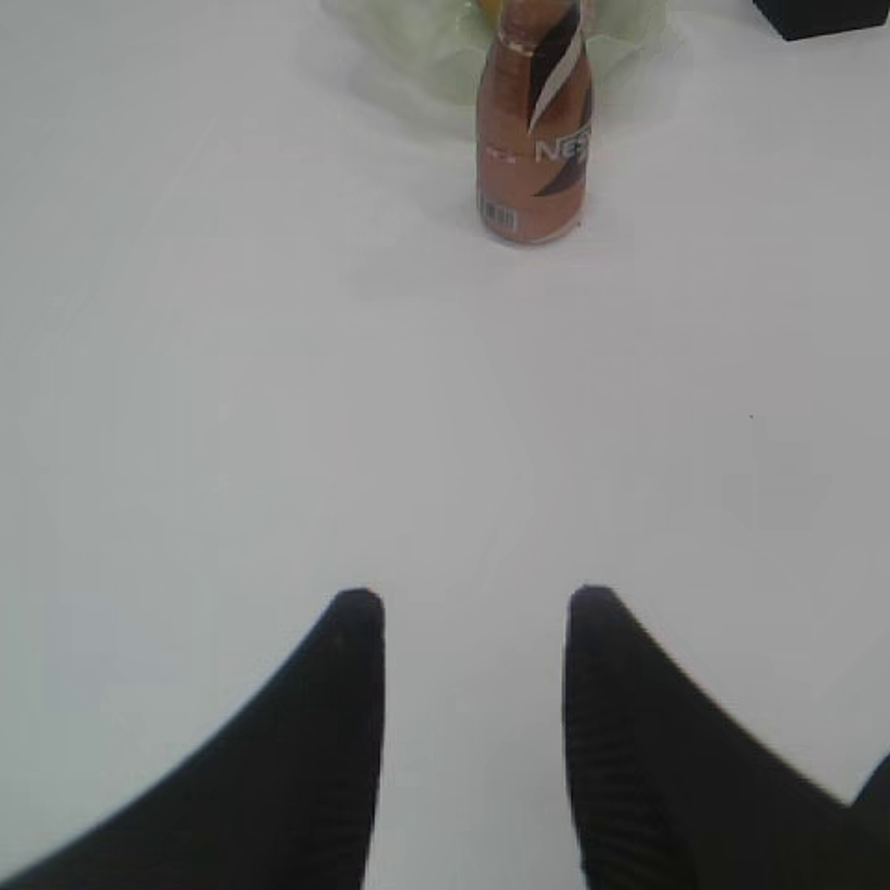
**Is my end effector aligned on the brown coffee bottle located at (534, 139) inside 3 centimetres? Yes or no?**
no

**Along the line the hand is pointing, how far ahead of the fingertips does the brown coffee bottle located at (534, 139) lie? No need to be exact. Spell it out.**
thirty-five centimetres

